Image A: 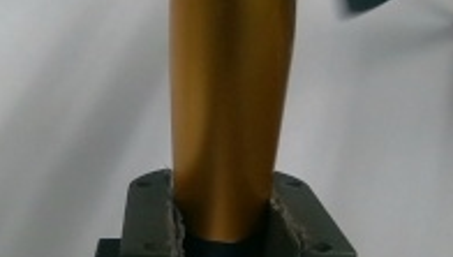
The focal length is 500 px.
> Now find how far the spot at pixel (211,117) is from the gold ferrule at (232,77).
0.7 cm
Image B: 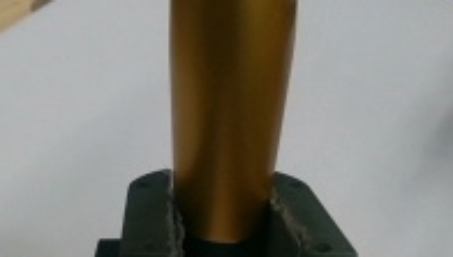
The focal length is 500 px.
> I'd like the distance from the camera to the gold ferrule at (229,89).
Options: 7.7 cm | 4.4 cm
7.7 cm
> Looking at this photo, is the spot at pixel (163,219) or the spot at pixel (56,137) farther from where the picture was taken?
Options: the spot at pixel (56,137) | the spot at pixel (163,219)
the spot at pixel (56,137)
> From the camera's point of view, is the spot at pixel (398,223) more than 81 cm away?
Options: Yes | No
No
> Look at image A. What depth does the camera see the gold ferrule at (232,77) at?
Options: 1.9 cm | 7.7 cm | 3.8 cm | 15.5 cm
7.7 cm
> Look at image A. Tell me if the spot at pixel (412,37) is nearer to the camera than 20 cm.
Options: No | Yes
No
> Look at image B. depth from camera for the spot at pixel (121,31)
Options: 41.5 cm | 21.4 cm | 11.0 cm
41.5 cm
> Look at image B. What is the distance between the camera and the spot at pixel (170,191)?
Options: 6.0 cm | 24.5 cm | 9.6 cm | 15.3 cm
9.6 cm
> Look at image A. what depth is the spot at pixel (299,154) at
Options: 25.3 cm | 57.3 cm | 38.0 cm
25.3 cm
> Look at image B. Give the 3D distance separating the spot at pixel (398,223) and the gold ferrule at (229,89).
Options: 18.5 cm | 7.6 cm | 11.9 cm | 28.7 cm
28.7 cm
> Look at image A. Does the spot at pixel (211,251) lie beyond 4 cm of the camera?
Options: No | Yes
Yes
